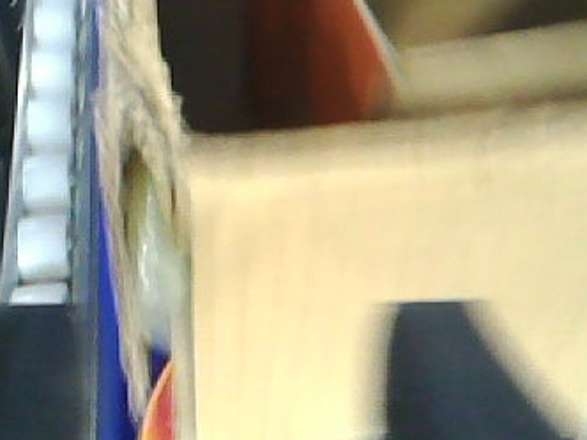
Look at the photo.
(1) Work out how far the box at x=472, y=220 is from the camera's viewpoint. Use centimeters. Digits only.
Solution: 19.0
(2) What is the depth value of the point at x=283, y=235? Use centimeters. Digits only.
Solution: 17.7
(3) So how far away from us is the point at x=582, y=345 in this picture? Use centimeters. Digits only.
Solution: 24.3
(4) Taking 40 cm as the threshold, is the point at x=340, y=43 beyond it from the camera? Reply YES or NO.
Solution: NO
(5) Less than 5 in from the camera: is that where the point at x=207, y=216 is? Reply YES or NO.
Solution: NO
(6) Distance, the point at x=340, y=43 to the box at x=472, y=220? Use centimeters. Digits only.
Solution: 9.1
